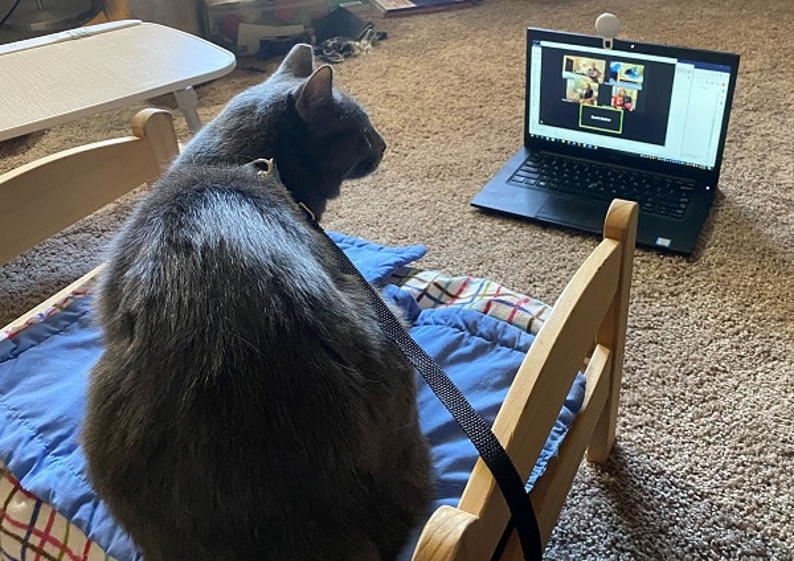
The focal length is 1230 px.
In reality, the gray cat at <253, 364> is twenty-four centimetres wide.
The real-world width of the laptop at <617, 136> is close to twenty-nine centimetres.
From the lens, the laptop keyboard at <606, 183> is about one hundred seventy-four centimetres away.
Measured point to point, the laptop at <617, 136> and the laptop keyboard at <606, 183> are seven centimetres apart.
